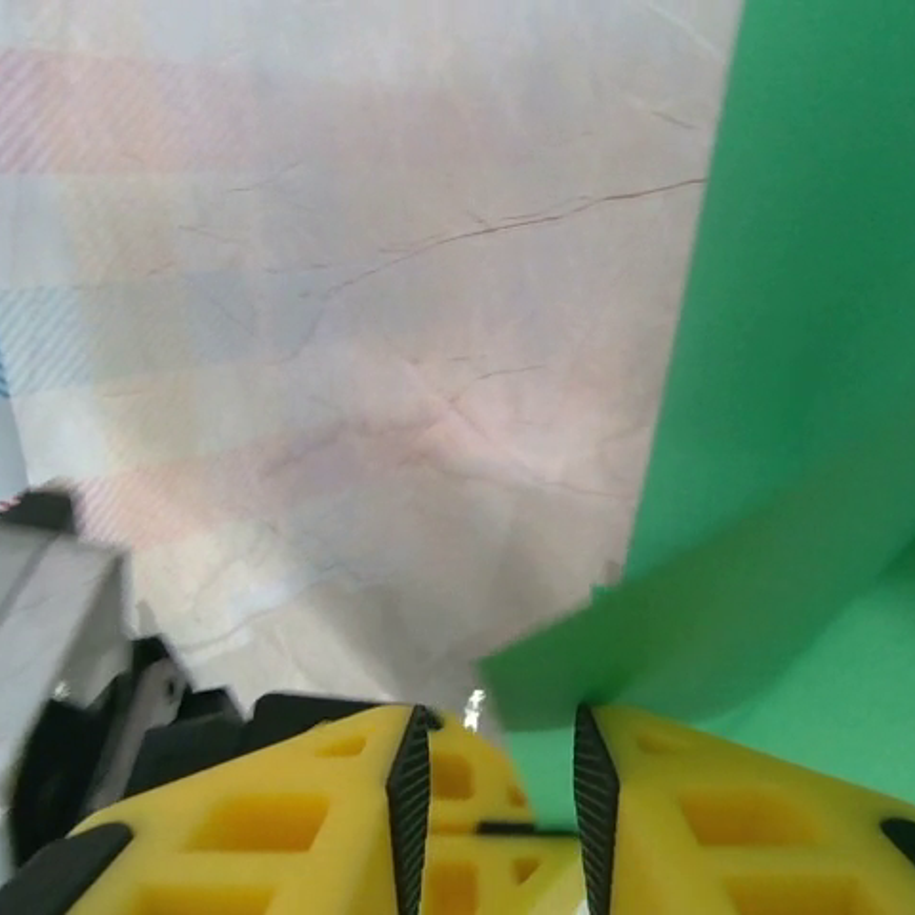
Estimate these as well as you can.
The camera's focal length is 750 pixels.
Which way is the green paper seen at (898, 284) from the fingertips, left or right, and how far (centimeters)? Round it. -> right by 5
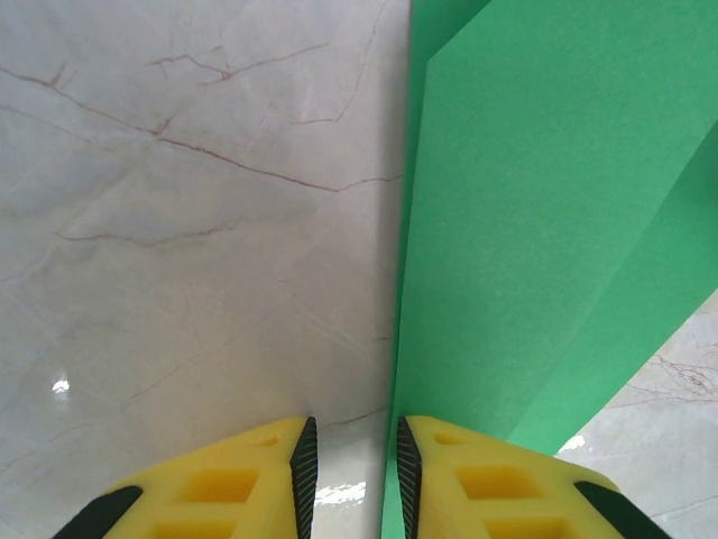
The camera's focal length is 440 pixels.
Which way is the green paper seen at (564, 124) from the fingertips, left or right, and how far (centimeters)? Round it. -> right by 4
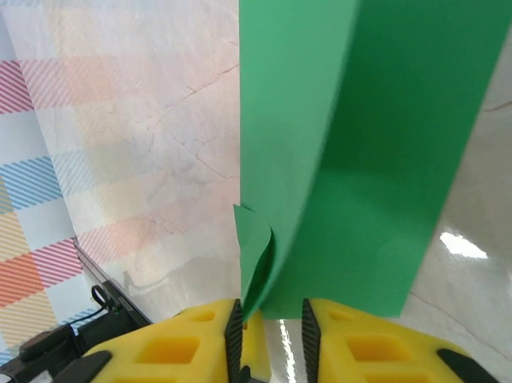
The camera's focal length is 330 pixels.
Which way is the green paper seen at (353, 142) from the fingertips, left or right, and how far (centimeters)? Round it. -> right by 3
